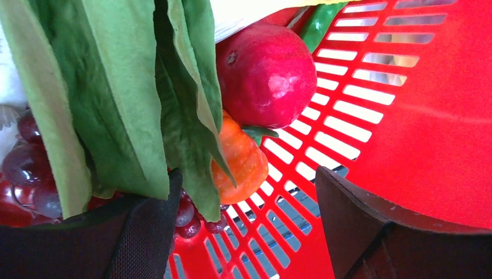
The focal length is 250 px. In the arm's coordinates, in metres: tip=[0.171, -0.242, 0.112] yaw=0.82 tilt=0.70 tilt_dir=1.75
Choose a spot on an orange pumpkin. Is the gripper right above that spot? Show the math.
Orange pumpkin: at (245, 156)
Going straight down, the gripper lands at: (239, 162)
Offset right in the picture ≈ 0.004 m
Offset up in the picture ≈ 0.003 m
Picture right, in the arm's axes = (cos(yaw), sin(yaw)) = (cos(0.82), sin(0.82)) = (0.682, 0.731)
Picture up, in the arm's axes = (-sin(yaw), cos(yaw)) = (-0.731, 0.682)
Move = offset right * picture right + offset up * picture up = 0.004 * (0.682, 0.731) + 0.003 * (-0.731, 0.682) = (0.001, 0.005) m
Target = tip + move = (0.171, -0.242) + (0.001, 0.005) = (0.172, -0.237) m
Length of the move = sqrt(0.001^2 + 0.005^2) = 0.005 m
Lined up (within 0.02 m)? 0.005 < 0.02, so yes
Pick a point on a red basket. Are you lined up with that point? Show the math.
Red basket: at (397, 125)
Going straight down, the gripper lands at: (239, 162)
Offset right in the picture ≈ 0.096 m
Offset up in the picture ≈ 0.024 m
Picture right, in the arm's axes = (cos(yaw), sin(yaw)) = (cos(0.82), sin(0.82)) = (0.682, 0.731)
Picture up, in the arm's axes = (-sin(yaw), cos(yaw)) = (-0.731, 0.682)
Move = offset right * picture right + offset up * picture up = 0.096 * (0.682, 0.731) + 0.024 * (-0.731, 0.682) = (0.048, 0.087) m
Target = tip + move = (0.171, -0.242) + (0.048, 0.087) = (0.219, -0.155) m
Length of the move = sqrt(0.048^2 + 0.087^2) = 0.099 m
Lined up (within 0.02 m)? 0.099 >= 0.02, so no
